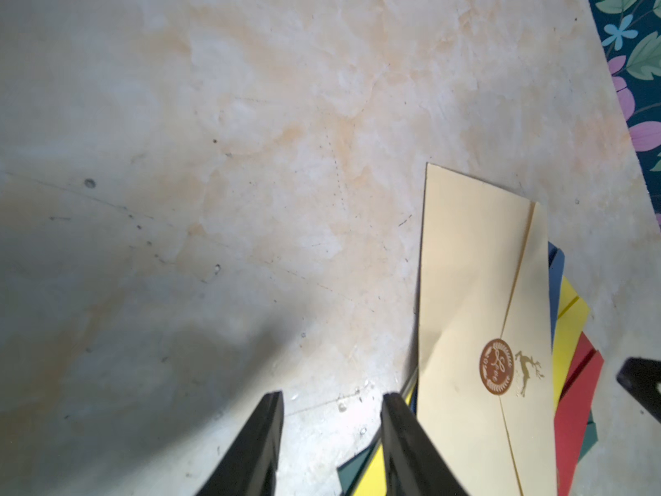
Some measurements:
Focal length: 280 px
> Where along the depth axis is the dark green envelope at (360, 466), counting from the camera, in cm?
~13.5 centimetres
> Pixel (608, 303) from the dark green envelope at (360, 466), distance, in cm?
~29.1 centimetres
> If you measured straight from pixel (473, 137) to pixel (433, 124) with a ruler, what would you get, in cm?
~4.0 centimetres
